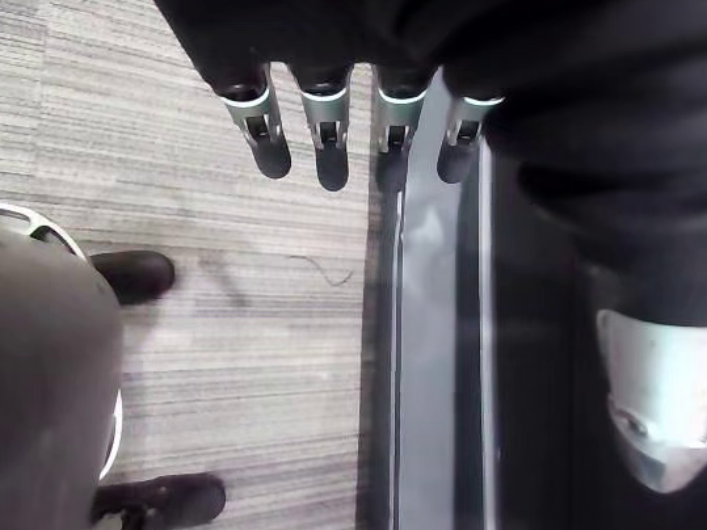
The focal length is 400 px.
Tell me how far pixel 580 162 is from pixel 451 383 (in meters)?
0.515

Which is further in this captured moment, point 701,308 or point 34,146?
point 34,146

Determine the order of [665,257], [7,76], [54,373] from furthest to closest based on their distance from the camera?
[7,76] → [54,373] → [665,257]

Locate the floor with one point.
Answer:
(142, 148)

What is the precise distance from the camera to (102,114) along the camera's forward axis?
0.548 metres

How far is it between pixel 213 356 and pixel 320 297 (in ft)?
0.571

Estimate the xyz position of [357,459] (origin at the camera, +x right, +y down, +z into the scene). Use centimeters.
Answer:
(0.7, 30.6, 62.0)

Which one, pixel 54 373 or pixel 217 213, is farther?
pixel 217 213

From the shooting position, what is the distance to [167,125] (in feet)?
1.880

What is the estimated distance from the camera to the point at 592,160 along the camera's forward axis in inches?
2.56

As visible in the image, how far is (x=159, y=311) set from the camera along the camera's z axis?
551mm

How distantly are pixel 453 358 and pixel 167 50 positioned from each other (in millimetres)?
581

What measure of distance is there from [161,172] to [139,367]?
262 millimetres

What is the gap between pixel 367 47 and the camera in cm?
7.8

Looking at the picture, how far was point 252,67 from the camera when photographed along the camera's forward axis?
0.306 feet

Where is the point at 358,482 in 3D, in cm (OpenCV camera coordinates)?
(0.9, 34.0, 61.8)

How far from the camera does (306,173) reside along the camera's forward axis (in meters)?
0.634

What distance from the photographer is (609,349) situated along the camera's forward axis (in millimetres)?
96
